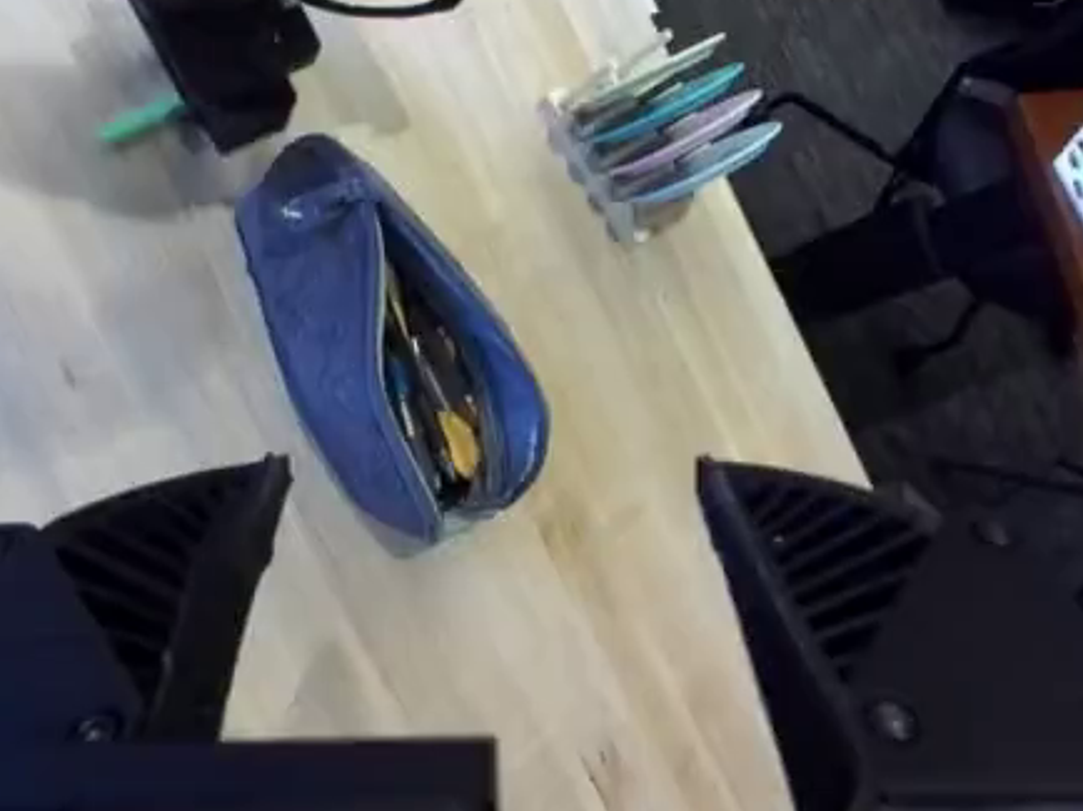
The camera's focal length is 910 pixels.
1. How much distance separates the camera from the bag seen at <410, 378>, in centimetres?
Approximately 52.4 cm.
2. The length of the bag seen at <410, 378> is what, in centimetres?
Around 22.9 cm, longest side.
